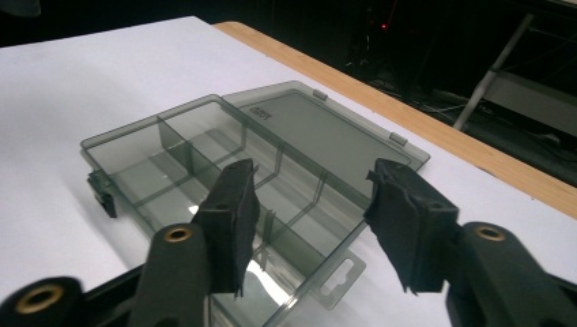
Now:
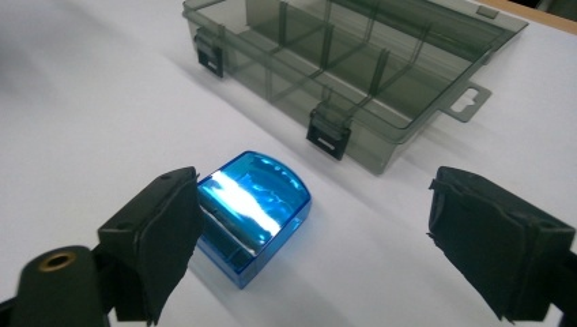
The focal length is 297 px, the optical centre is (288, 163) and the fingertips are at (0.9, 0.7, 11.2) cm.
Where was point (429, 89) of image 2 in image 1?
[329, 234]
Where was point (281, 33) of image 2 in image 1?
[189, 163]
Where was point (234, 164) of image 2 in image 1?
out of view
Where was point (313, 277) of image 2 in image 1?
out of view
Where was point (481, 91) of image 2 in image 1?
[356, 263]
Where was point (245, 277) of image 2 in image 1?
out of view
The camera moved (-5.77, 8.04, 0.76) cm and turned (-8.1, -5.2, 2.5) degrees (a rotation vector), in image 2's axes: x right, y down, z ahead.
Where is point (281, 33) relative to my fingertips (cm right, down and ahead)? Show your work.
In image 1: (189, 163)
Lens distortion: small
Corrected for the turn = (189, 163) rotated by (8.1, 5.2, -2.5) degrees = (217, 125)
Disparity in y = 125 - 33 = 92 px
Pixels from centre = 125 - 163 = -38 px
Depth = (focal length * move down - pixels from centre * move ahead) / disparity = (297 * 8.04 - (-38) * 0.76) / 92 = (2387.88 - (-28.88)) / 92 = 2416.76 / 92 = 26.3 cm
Right of the camera = (x - centre x) * depth / focal length = (281 - 288) * 26.3 / 297 = -0.6 cm
Down from the camera = (y - centre y) * depth / focal length = (33 - 163) * 26.3 / 297 = -11.5 cm
From the fingertips = (right, down, depth) - fingertips = (-0.6, -11.5, 26.3) - (0.9, 0.7, 11.2) = (-1.5, -12.2, 15.1) cm
Would the fingertips close on that exact spot? no
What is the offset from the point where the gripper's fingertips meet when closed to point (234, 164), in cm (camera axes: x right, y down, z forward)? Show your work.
In image 1: out of view, so can't triangulate
Estimated depth ≈ 15.9 cm
Right of the camera = (x - centre x) * depth / focal length = (234 - 288) * 15.9 / 297 = -2.9 cm
Down from the camera = (y - centre y) * depth / focal length = (164 - 163) * 15.9 / 297 = 0.1 cm
From the fingertips = (right, down, depth) - fingertips = (-2.9, 0.1, 15.9) - (0.9, 0.7, 11.2) = (-3.8, -0.6, 4.7) cm
Would the fingertips close on that exact spot? no
